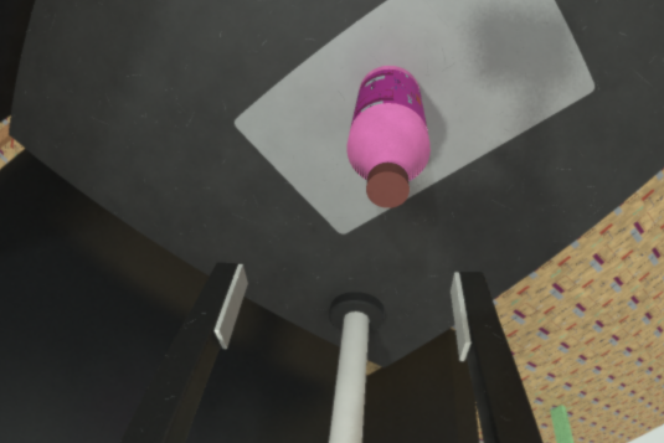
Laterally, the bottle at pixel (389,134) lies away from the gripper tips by 16 mm right.
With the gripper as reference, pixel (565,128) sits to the right.
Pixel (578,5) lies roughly 402 mm from the fingertips.
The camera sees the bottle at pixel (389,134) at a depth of 296 mm.
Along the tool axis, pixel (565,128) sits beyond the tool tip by 327 mm.
